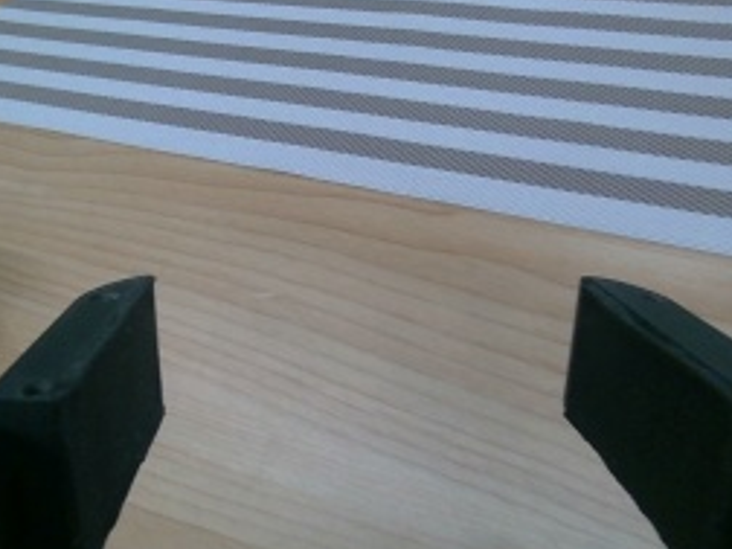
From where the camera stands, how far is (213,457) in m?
0.16

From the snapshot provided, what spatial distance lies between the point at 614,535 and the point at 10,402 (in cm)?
13.1

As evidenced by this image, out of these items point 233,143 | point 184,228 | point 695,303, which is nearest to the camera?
point 695,303

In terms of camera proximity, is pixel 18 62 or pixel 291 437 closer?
pixel 291 437

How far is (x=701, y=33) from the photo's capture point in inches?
9.78

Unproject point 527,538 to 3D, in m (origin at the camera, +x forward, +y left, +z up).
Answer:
(0.146, -0.036, -0.060)

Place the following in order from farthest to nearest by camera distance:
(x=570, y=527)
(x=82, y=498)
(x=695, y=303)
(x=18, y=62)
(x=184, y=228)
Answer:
(x=18, y=62), (x=184, y=228), (x=695, y=303), (x=570, y=527), (x=82, y=498)

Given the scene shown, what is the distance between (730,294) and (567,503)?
0.251 feet

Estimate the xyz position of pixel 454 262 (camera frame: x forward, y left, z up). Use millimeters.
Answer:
(194, -26, 4)

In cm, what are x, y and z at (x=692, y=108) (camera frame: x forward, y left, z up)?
(22.4, -11.1, 5.6)

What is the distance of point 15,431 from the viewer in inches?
2.45

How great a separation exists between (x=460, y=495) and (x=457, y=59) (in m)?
0.17

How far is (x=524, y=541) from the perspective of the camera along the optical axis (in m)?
0.14

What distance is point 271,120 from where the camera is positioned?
0.24m

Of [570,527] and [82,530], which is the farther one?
[570,527]

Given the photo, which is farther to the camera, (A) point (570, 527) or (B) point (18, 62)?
(B) point (18, 62)

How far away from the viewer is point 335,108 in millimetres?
245

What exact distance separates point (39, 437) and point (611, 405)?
0.07 m

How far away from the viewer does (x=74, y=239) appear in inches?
8.55

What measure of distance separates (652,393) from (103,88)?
262 millimetres

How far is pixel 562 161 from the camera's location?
0.708ft

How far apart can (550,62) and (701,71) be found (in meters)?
0.05

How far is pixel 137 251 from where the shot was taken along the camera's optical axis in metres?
0.21
